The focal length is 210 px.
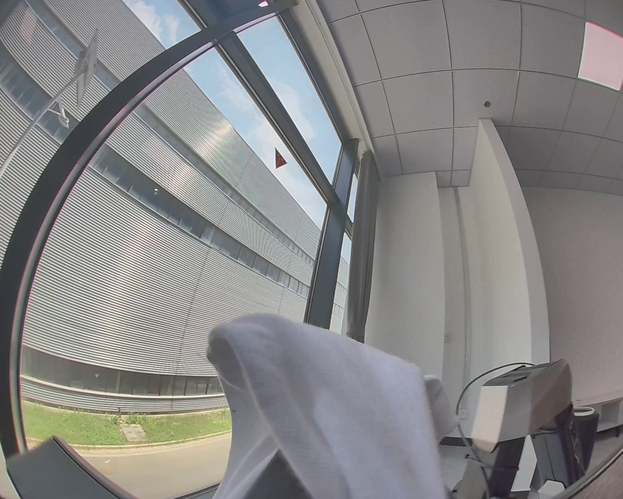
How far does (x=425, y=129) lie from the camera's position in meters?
1.921

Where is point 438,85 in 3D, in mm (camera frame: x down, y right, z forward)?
(-1554, 1092, 1488)

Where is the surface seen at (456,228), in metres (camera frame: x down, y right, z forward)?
(-0.266, 1.621, 2.081)

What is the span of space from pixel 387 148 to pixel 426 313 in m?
1.881

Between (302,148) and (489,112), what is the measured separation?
74.54 inches

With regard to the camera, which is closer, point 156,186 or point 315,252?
point 156,186

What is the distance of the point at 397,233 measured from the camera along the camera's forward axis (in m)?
2.140

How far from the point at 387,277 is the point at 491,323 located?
104.8 centimetres

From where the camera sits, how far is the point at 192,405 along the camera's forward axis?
679 mm

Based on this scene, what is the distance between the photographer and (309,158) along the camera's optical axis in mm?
1498

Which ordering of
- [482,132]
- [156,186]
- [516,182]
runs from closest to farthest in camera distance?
[156,186] → [516,182] → [482,132]

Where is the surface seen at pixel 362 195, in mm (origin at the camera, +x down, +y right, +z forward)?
(-556, 505, 2112)

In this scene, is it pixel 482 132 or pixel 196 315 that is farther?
pixel 482 132

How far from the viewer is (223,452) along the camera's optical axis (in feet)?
2.394

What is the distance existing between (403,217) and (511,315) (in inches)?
58.13

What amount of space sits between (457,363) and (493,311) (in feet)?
1.897

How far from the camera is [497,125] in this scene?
4.988ft

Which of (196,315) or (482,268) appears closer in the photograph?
(196,315)

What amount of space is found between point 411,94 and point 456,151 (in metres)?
0.835

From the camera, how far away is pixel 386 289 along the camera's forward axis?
6.244ft

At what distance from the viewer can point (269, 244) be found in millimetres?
1204

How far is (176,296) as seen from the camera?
2.342ft

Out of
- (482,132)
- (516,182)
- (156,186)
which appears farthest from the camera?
(482,132)
